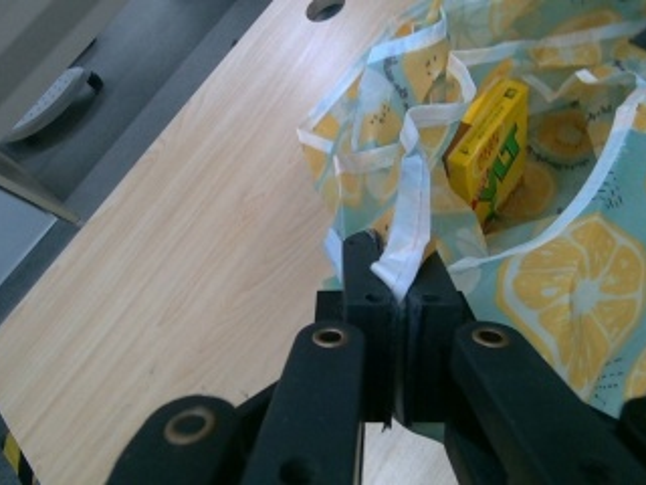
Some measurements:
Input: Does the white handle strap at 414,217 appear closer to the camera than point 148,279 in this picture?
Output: yes
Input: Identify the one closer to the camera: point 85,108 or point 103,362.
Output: point 103,362
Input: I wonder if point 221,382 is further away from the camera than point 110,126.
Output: no
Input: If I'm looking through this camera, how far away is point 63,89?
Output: approximately 1.628 m
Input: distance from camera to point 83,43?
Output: approximately 1.275 m
